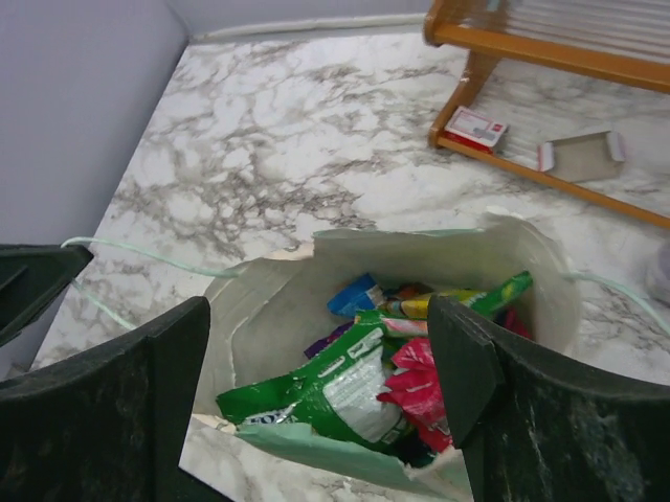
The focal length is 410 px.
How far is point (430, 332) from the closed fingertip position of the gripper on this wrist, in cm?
4.2

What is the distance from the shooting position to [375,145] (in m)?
0.588

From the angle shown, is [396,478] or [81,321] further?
[81,321]

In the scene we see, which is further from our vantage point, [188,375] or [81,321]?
[81,321]

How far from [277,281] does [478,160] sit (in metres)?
0.332

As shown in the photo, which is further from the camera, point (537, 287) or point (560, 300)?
point (537, 287)

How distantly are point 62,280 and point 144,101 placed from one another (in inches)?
26.99

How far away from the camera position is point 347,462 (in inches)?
8.97

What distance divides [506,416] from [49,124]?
0.849m

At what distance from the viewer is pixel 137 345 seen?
0.311 ft

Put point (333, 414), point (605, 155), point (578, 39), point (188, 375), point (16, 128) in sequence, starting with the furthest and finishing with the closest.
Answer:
point (16, 128) > point (605, 155) > point (578, 39) > point (333, 414) > point (188, 375)

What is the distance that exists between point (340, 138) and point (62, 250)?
0.427 metres

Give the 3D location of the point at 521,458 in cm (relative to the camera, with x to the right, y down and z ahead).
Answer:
(3.6, 4.0, 7.8)

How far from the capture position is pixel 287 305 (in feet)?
1.139

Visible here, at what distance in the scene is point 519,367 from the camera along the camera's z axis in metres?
0.083

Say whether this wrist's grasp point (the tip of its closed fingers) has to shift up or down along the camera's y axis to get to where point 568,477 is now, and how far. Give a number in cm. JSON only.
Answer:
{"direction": "down", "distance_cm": 1.8}

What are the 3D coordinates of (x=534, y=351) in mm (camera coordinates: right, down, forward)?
(45, 22, 93)

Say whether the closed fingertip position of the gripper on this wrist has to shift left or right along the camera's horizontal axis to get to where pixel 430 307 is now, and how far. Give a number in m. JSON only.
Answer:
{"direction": "right", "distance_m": 0.041}

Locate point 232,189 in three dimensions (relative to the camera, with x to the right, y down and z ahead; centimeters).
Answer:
(-16.8, -10.2, 66.7)

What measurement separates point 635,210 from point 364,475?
371mm

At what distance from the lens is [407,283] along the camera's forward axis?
1.236ft

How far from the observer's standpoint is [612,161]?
1.465 feet

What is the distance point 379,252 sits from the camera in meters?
0.328

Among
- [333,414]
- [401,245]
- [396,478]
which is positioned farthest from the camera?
[401,245]

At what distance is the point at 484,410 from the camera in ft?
0.318

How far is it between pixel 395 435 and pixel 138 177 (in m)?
0.708

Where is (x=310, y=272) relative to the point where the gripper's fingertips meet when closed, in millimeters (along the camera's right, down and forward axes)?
(-15, -3, 184)
